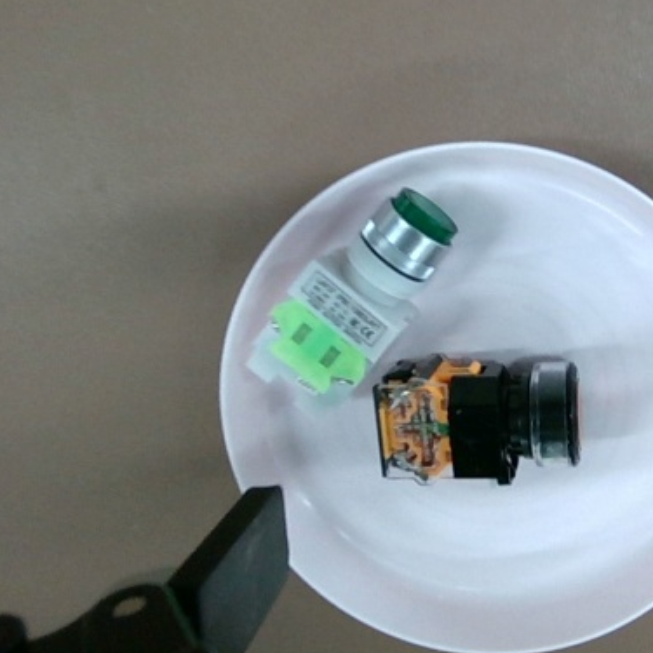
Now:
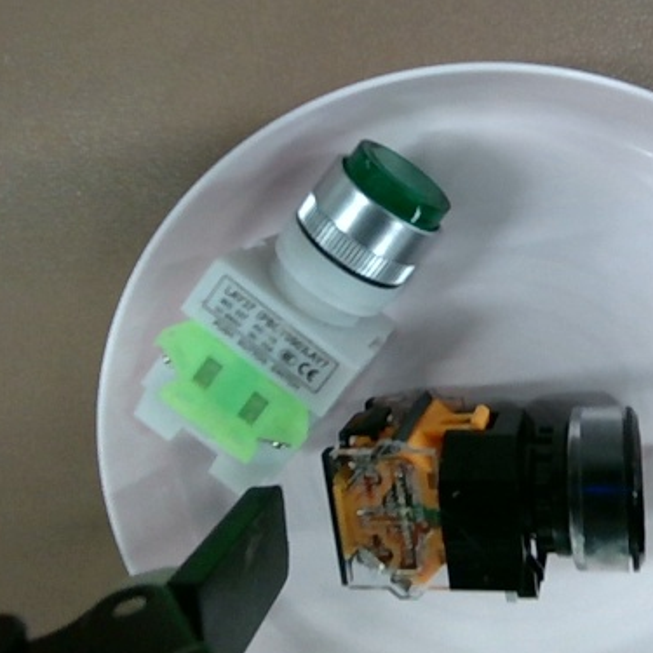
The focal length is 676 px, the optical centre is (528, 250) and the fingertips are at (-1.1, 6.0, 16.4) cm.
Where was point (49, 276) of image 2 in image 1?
[182, 274]
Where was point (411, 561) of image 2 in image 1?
[429, 459]
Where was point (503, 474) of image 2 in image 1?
[489, 401]
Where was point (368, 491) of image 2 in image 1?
[402, 412]
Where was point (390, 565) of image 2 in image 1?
[415, 462]
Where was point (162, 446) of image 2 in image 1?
[263, 387]
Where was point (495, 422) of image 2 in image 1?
[484, 371]
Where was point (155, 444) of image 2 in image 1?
[258, 386]
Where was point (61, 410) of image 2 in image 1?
[185, 368]
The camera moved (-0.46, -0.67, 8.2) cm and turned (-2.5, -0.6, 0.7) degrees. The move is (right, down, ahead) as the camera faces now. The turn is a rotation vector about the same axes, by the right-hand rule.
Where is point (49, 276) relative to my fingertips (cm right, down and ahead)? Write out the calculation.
Same point in image 1: (182, 274)
Lens distortion: small
Corrected for the turn = (182, 274) rotated by (2.5, 0.6, -0.7) degrees = (191, 249)
Disparity in x = 191 - 49 = 142 px
Pixels from centre = 191 - 528 = -337 px
Depth = (focal length * move right - pixels from centre * move ahead) / disparity = (676 * (-0.46) - (-337) * 8.2) / 142 = (-310.96 - (-2763.4)) / 142 = 2452.44 / 142 = 17.3 cm
Right of the camera = (x - centre x) * depth / focal length = (49 - 528) * 17.3 / 676 = -12.3 cm
Down from the camera = (y - centre y) * depth / focal length = (276 - 250) * 17.3 / 676 = 0.7 cm
Offset = (right, down, depth) - fingertips = (-12.3, 0.7, 17.3) - (-1.1, 6.0, 16.4) = (-11.2, -5.3, 0.9) cm
Would closing now pinch that exact spot? no
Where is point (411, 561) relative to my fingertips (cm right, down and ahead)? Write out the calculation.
Same point in image 1: (429, 459)
Lens distortion: small
Corrected for the turn = (429, 459) rotated by (2.5, 0.6, -0.7) degrees = (440, 428)
Disparity in y = 428 - 561 = -133 px
Pixels from centre = 428 - 250 = 178 px
Depth = (focal length * move down - pixels from centre * move ahead) / disparity = (676 * (-0.67) - 178 * 8.2) / (-133) = (-452.92 - 1459.6) / (-133) = -1912.52 / (-133) = 14.4 cm
Right of the camera = (x - centre x) * depth / focal length = (411 - 528) * 14.4 / 676 = -2.5 cm
Down from the camera = (y - centre y) * depth / focal length = (561 - 250) * 14.4 / 676 = 6.6 cm
Offset = (right, down, depth) - fingertips = (-2.5, 6.6, 14.4) - (-1.1, 6.0, 16.4) = (-1.4, 0.6, -2.0) cm
Would closing now pinch that exact spot? yes
